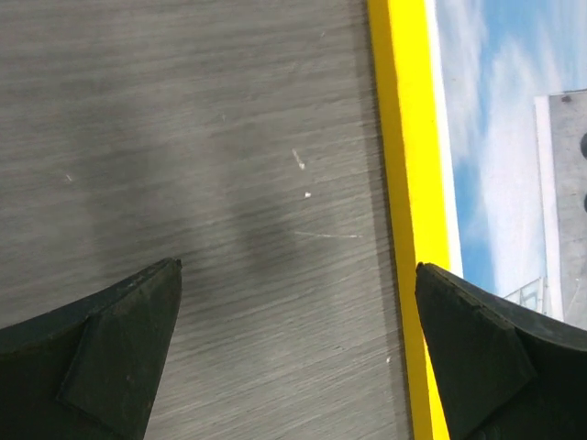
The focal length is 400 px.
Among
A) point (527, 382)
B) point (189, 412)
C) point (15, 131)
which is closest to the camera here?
point (527, 382)

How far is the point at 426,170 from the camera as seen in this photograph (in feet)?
0.645

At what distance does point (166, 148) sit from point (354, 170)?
9.2cm

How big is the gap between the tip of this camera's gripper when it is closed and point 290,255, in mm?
47

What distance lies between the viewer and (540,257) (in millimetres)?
230

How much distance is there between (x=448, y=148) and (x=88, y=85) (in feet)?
0.570

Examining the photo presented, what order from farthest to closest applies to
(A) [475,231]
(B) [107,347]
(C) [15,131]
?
(A) [475,231]
(C) [15,131]
(B) [107,347]

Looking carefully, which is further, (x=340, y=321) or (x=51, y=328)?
(x=340, y=321)

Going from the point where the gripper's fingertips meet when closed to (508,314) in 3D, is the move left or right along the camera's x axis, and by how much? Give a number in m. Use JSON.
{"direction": "right", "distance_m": 0.048}

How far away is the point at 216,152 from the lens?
0.603ft

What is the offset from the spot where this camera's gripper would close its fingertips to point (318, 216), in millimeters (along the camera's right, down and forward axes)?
(11, -20, 50)

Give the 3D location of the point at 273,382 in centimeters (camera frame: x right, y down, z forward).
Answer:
(-1.0, 8.1, 19.7)

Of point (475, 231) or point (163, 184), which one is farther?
point (475, 231)

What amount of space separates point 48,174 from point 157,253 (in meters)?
0.054

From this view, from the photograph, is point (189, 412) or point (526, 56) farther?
point (526, 56)

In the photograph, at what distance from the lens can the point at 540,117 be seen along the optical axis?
0.225m

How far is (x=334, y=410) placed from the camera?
0.207 metres

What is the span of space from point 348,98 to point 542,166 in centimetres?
12.5

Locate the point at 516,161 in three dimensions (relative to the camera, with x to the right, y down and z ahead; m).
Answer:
(0.128, -0.033, 0.222)

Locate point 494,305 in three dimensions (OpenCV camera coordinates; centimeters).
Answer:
(5.0, 2.1, 9.7)

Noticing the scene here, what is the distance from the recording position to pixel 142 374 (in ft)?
0.377

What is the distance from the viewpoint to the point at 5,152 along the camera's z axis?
16.0 cm

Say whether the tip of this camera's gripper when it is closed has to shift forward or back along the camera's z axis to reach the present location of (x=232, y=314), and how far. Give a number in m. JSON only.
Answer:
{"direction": "forward", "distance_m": 0.040}

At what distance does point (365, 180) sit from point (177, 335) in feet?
0.390

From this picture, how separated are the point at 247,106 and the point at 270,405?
0.147m

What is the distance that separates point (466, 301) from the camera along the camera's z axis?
0.335 ft

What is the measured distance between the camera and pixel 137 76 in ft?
0.567
